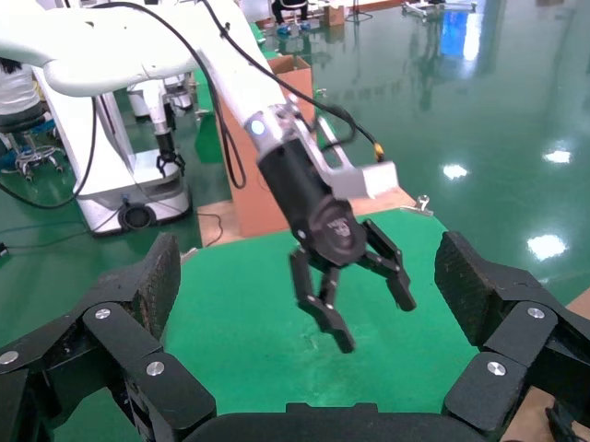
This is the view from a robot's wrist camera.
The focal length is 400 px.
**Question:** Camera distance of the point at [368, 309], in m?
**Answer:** 0.683 metres.

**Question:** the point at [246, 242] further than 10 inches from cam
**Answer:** Yes.

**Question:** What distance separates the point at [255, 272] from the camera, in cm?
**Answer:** 77.5 centimetres.

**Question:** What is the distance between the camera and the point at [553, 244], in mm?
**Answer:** 836 millimetres.

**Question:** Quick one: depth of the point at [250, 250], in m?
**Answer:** 0.830 metres.

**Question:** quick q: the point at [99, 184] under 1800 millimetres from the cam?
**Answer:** Yes.

